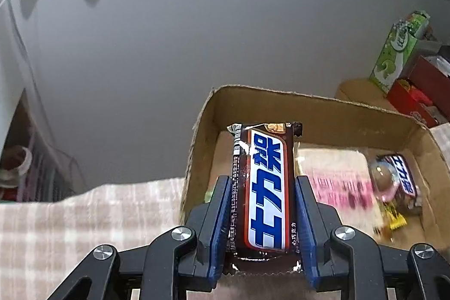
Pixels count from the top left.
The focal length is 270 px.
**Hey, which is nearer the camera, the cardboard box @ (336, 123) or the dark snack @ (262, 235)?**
dark snack

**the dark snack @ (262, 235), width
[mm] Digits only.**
26

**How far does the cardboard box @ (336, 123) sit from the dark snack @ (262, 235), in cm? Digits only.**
22.2

